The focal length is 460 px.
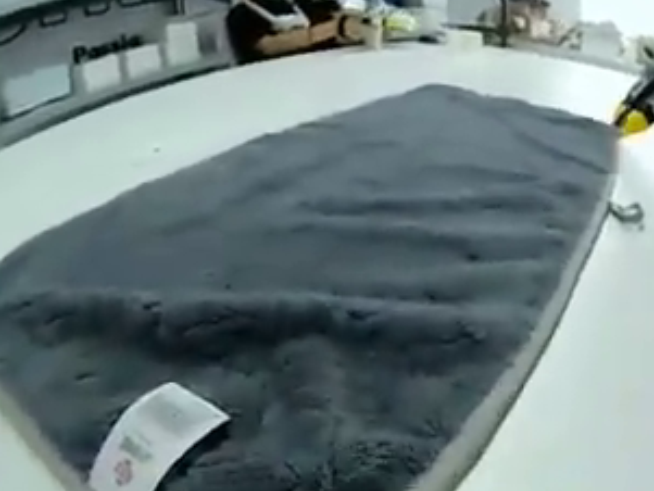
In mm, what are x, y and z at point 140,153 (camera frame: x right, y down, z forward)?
(-211, -114, 497)

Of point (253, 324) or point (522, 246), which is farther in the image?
point (522, 246)

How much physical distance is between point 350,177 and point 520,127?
261mm

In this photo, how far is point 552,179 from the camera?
0.34 m

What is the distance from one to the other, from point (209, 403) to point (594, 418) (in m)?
0.15

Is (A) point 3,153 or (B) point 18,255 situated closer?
(B) point 18,255

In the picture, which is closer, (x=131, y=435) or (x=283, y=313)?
(x=131, y=435)

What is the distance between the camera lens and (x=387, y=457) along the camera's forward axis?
0.13 metres

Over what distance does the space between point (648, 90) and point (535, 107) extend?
180mm

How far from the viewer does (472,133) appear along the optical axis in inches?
18.01

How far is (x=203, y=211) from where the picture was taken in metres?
0.32

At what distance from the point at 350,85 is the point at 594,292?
0.62 meters

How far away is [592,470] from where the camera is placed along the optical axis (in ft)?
0.41

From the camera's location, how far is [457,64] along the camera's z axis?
3.553 feet

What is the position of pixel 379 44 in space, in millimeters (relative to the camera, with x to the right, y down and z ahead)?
(172, -689, 1457)

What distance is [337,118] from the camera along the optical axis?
52.1 cm

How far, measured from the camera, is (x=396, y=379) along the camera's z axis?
0.538ft
